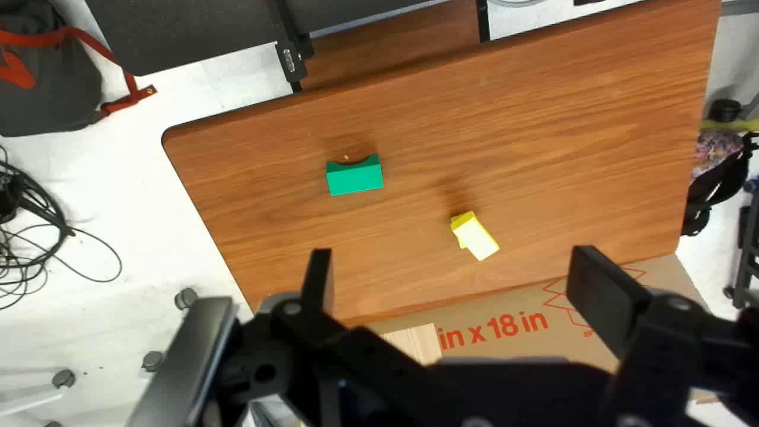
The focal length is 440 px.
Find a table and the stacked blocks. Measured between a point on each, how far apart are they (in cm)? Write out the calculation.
Table: at (563, 118), depth ≈ 49.2 cm
Stacked blocks: at (475, 236), depth ≈ 51.7 cm
Difference in the image plane ≈ 16.4 cm
Depth difference = 51.7 - 49.2 = 2.5 cm
Distance = √(difference in the image plane² + depth difference²) = √(16.4² + 2.5²) = 16.6 cm
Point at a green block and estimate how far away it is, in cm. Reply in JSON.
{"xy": [354, 177], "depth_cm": 47.9}
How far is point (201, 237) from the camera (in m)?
1.453
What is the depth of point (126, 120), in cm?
122.1
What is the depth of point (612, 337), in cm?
13.1
